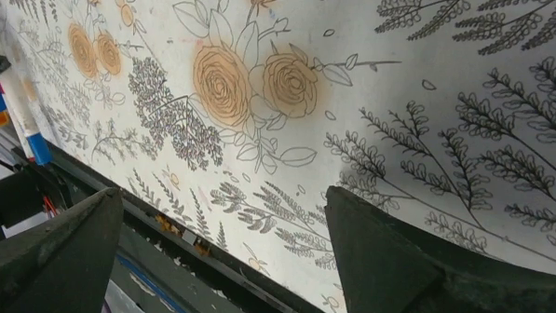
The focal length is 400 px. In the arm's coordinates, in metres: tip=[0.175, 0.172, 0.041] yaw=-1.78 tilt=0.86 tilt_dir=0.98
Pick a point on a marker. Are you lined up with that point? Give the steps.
Marker: at (14, 95)
Going straight down, the gripper lands at: (289, 153)
Error right in the picture ≈ -0.376 m
Error up in the picture ≈ -0.104 m (measured parallel to the ground, though from here the point appears above the landing spot)
Picture right, in the arm's axes = (cos(yaw), sin(yaw)) = (cos(-1.78), sin(-1.78)) = (-0.208, -0.978)
Picture up, in the arm's axes = (-sin(yaw), cos(yaw)) = (0.978, -0.208)
Move = error right * picture right + error up * picture up = -0.376 * (-0.208, -0.978) + (-0.104) * (0.978, -0.208) = (-0.024, 0.389) m
Goal = tip + move = (0.175, 0.172) + (-0.024, 0.389) = (0.151, 0.561) m
Length of the move = sqrt((-0.024)^2 + 0.389^2) = 0.390 m
Lined up (within 0.02 m)? 0.390 >= 0.02, so no
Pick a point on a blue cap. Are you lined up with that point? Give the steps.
Blue cap: at (39, 146)
Going straight down, the gripper lands at: (289, 153)
Error right in the picture ≈ -0.349 m
Error up in the picture ≈ -0.162 m
Picture right, in the arm's axes = (cos(yaw), sin(yaw)) = (cos(-1.78), sin(-1.78)) = (-0.208, -0.978)
Picture up, in the arm's axes = (-sin(yaw), cos(yaw)) = (0.978, -0.208)
Move = error right * picture right + error up * picture up = -0.349 * (-0.208, -0.978) + (-0.162) * (0.978, -0.208) = (-0.086, 0.375) m
Goal = tip + move = (0.175, 0.172) + (-0.086, 0.375) = (0.089, 0.547) m
Length of the move = sqrt((-0.086)^2 + 0.375^2) = 0.385 m
Lined up (within 0.02 m)? 0.385 >= 0.02, so no
